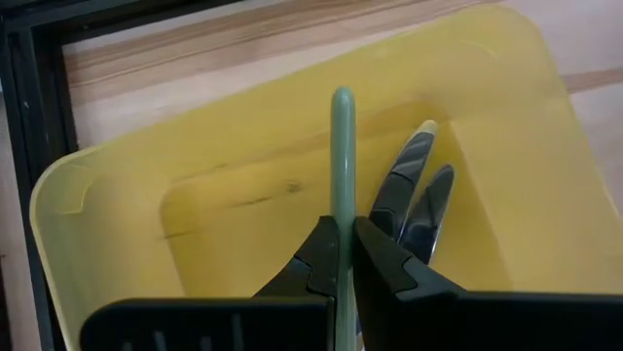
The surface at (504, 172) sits 17 cm from the camera.
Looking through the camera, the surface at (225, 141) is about 16 cm away.
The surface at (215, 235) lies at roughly 17 cm from the camera.
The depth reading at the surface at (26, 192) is 16 cm.
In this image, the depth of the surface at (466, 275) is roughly 16 cm.
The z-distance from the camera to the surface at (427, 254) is 16 cm.
